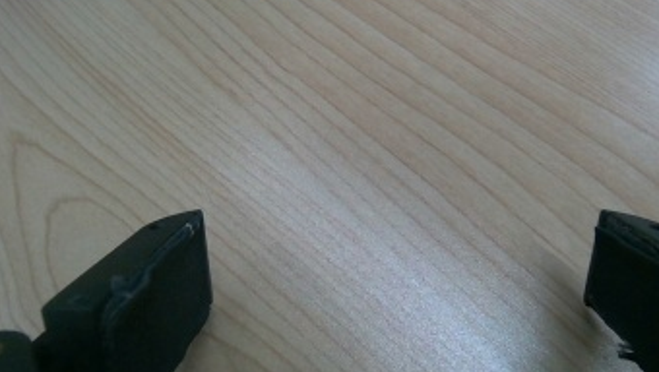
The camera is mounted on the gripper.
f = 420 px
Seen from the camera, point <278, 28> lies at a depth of 6 inches.
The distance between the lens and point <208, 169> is 5 inches.
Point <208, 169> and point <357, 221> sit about 2 inches from each other.
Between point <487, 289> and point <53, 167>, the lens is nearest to point <487, 289>.
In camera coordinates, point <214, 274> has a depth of 4 inches.
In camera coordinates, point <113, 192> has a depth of 5 inches.
